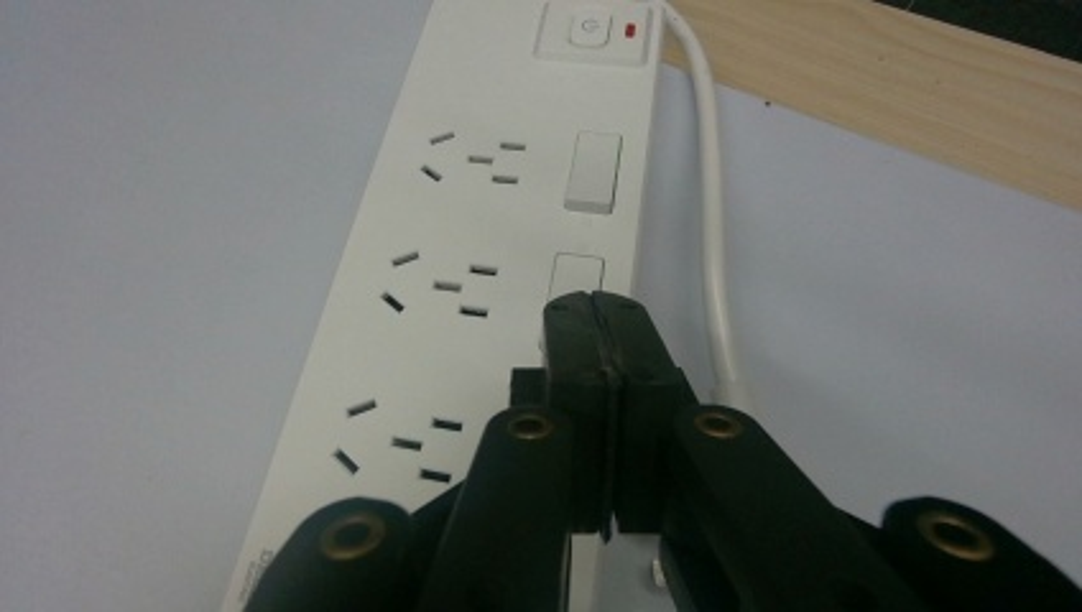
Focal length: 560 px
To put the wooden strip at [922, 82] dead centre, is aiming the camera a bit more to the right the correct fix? yes
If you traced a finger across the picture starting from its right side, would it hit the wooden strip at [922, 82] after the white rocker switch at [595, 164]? no
